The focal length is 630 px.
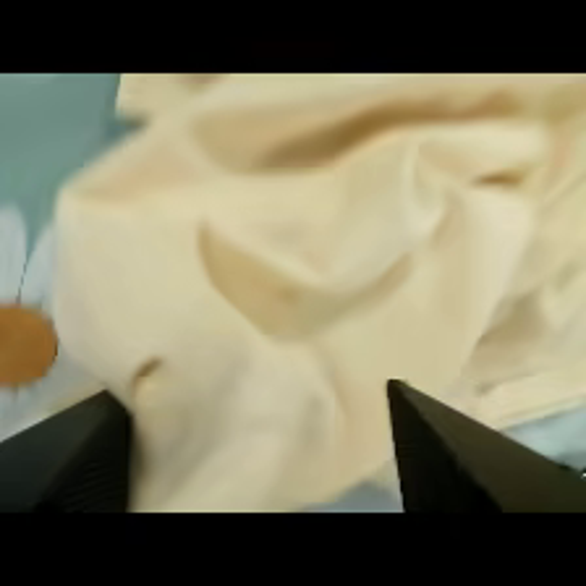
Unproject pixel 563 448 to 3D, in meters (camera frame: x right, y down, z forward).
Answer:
(0.174, 0.087, 0.376)

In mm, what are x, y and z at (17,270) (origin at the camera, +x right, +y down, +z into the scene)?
(-103, -13, 254)

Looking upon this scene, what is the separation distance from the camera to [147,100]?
0.262 metres

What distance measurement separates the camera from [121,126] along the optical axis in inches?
10.40

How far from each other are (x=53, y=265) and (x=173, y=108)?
83mm

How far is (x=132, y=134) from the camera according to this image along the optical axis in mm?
265

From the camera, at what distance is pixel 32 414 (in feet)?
0.854

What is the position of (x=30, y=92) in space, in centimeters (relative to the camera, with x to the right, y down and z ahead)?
(-9.7, -8.4, 25.0)

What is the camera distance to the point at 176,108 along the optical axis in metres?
0.264

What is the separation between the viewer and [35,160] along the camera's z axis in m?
0.253

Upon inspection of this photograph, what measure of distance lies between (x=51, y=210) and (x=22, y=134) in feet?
0.103

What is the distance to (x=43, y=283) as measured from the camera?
25.7 centimetres

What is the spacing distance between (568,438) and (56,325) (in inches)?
11.79

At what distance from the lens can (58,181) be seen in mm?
257

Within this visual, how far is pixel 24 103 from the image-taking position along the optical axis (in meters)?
0.250
